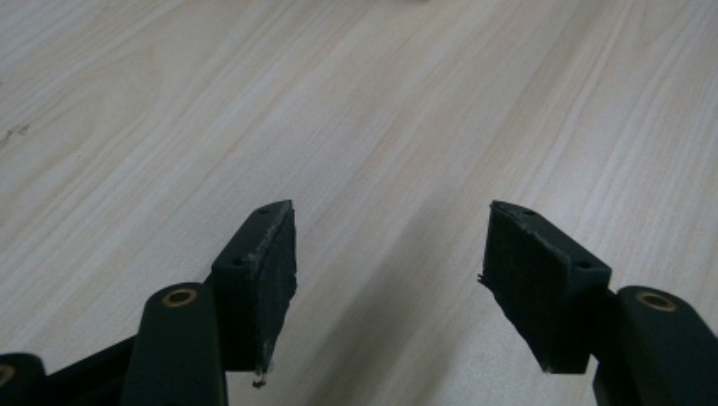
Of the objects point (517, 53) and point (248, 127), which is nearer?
point (248, 127)

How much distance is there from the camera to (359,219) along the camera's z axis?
14.2 cm

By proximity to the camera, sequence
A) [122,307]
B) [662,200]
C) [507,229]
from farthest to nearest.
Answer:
[662,200]
[122,307]
[507,229]

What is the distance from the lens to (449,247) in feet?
0.459

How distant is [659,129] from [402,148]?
11.7cm

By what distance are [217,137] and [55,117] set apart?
0.067 metres

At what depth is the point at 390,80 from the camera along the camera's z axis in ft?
0.536

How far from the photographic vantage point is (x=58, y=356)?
0.396 ft

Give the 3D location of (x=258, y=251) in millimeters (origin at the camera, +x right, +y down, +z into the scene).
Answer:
(-20, 10, 74)

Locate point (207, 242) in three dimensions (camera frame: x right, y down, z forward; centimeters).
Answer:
(-5.6, 1.5, 13.6)

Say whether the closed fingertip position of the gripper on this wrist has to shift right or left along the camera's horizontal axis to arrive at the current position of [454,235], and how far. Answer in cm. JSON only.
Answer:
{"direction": "right", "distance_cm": 2.7}

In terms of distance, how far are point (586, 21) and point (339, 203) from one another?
0.156m

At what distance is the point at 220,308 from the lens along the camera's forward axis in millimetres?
70

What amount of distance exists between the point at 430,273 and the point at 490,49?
11.0 centimetres

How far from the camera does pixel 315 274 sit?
0.440 ft

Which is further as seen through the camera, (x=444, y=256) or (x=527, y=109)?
(x=527, y=109)

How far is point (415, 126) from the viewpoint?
0.513 ft

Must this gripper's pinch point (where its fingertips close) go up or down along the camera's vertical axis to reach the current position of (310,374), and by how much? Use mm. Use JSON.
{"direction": "down", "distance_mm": 50}

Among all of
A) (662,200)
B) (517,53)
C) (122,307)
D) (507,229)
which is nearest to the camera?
(507,229)

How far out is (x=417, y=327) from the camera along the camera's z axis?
0.130 m

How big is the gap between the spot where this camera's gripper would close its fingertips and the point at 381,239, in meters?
0.027

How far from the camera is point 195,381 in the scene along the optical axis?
0.049m

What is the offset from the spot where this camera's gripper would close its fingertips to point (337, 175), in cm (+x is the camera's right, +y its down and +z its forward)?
(-1.8, -1.9, 3.4)

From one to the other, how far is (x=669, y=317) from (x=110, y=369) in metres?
0.094

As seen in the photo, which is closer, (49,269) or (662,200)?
(49,269)

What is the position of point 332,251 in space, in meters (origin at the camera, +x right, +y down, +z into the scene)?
(-0.010, 0.018, 0.137)

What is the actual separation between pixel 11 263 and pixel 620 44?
0.899ft
